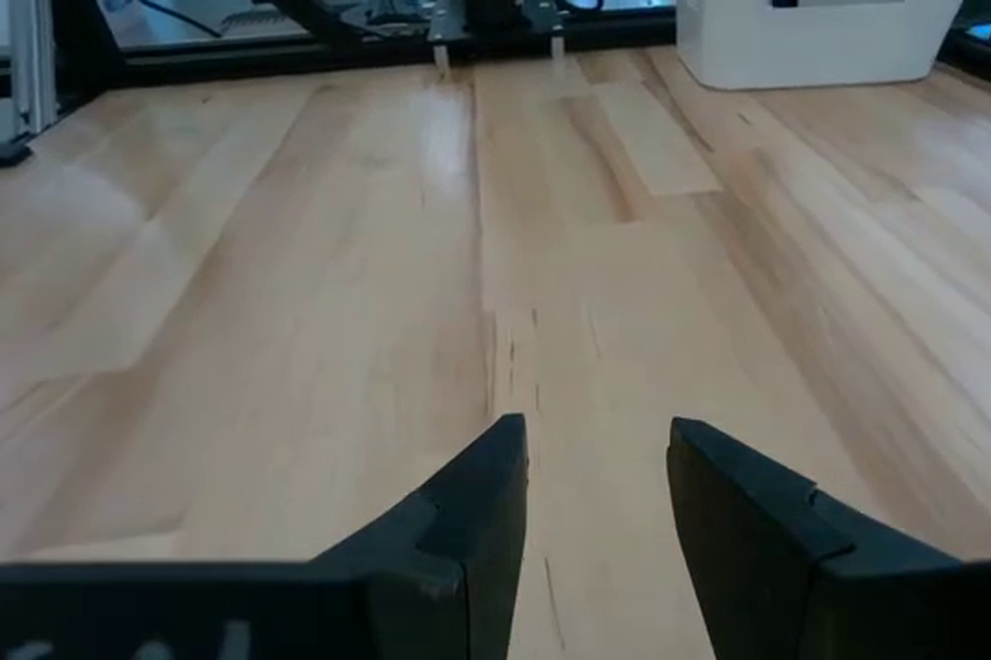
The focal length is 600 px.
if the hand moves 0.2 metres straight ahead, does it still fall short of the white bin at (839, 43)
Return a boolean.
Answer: true
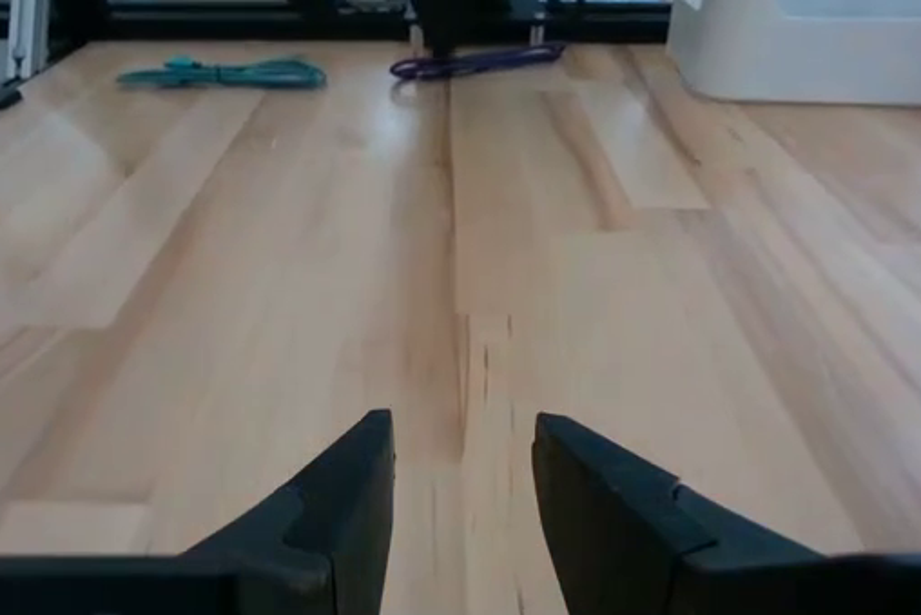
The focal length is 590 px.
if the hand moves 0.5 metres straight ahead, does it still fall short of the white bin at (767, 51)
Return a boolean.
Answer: false
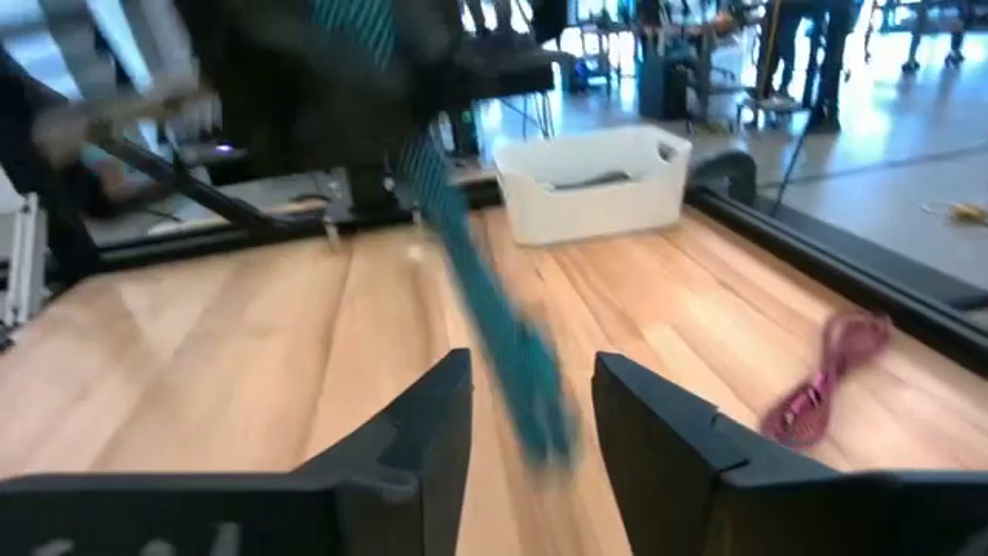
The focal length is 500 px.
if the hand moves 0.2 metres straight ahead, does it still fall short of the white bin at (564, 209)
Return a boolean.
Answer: true
